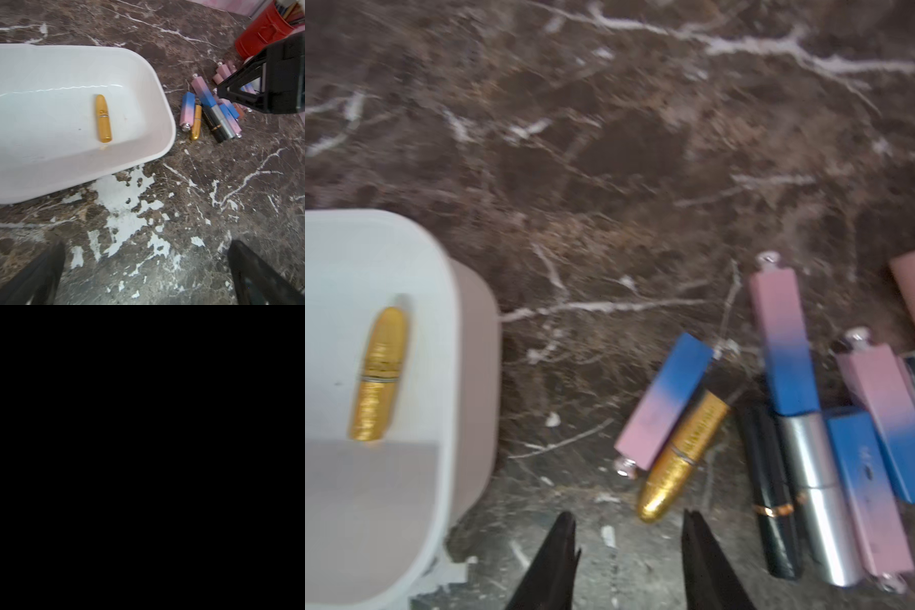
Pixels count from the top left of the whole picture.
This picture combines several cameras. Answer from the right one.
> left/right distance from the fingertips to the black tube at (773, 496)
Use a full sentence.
The lateral move that lines the hand up with the black tube at (773, 496) is 7.3cm right.
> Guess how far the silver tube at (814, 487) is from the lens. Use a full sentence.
Seen from the camera, the silver tube at (814, 487) lies at a depth of 16.7cm.
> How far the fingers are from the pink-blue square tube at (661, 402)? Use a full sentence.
From the fingertips, the distance to the pink-blue square tube at (661, 402) comes to 8.8cm.
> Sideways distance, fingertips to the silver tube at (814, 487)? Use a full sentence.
The left-right offset of the silver tube at (814, 487) with respect to the end effector is 9.1cm right.
